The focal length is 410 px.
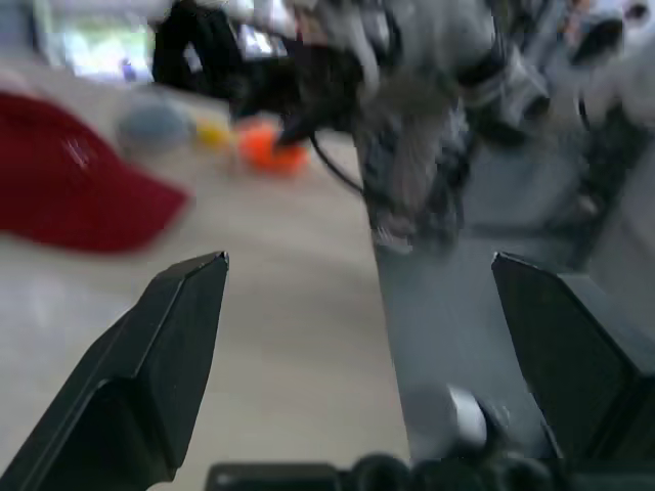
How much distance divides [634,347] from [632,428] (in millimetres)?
12

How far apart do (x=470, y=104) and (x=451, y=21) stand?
9.2 cm

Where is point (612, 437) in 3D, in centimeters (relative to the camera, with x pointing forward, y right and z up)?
(6.3, 4.6, -3.0)

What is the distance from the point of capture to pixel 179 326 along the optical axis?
71 mm

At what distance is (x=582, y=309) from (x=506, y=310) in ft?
0.089

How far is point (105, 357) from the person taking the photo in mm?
61

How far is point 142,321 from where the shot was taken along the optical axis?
0.217ft

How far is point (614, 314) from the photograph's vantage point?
0.068 m

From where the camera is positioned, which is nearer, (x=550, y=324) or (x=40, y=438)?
(x=40, y=438)

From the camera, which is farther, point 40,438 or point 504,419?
point 504,419

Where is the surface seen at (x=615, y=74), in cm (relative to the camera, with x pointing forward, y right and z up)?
(33.9, 24.9, 14.8)

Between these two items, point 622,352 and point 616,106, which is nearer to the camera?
point 622,352

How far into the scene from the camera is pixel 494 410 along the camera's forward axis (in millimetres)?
388

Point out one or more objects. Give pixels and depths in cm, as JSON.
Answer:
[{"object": "cap", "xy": [82, 184], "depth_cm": 35.4}]

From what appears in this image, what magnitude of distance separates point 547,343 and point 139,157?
1.534ft

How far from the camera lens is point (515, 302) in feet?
0.301

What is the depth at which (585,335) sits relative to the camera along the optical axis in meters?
0.068

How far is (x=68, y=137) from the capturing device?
36.7cm
